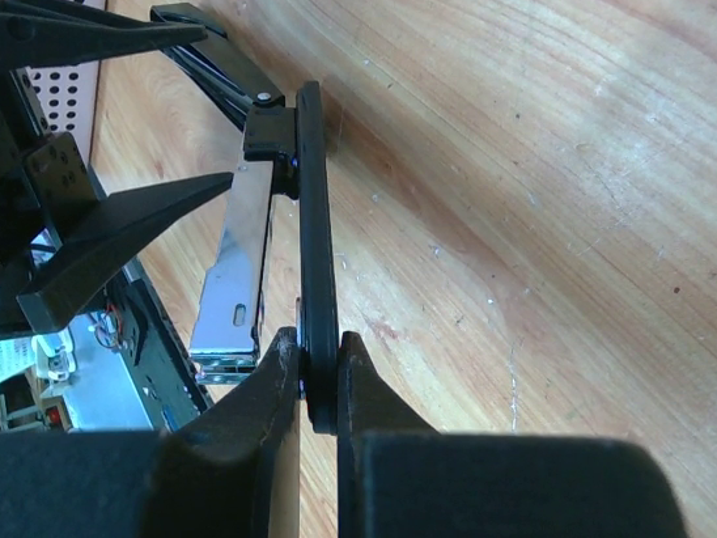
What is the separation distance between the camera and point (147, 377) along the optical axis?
51.0 cm

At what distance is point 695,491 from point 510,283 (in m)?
0.080

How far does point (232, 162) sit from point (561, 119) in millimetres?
213

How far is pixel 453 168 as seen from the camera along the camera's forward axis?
0.622ft

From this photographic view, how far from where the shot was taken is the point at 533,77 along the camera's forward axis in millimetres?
160

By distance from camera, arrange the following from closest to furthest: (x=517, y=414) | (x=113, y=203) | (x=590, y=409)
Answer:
1. (x=590, y=409)
2. (x=517, y=414)
3. (x=113, y=203)

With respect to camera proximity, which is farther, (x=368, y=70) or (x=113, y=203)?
(x=113, y=203)

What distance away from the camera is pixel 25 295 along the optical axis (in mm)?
196

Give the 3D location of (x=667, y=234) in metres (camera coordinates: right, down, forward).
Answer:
(0.084, -0.009, 0.139)

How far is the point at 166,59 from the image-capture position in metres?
0.360

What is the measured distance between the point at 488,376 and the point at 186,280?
28.2 cm

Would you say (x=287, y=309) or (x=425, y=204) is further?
(x=287, y=309)

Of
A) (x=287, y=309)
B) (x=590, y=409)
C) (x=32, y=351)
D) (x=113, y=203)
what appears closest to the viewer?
(x=590, y=409)

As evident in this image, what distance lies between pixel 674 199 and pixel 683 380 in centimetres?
5.0

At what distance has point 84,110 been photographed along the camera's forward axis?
0.497 metres

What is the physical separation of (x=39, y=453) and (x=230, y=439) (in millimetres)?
43

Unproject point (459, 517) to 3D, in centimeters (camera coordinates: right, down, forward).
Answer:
(0.6, 1.5, 3.0)

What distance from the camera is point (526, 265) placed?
0.568ft

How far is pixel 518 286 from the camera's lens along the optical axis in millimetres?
177

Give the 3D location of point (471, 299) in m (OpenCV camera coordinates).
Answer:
(0.043, 0.011, 0.193)

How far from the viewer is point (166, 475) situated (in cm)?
3.7

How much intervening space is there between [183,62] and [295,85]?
0.066 metres

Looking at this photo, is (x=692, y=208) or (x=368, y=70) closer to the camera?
(x=692, y=208)
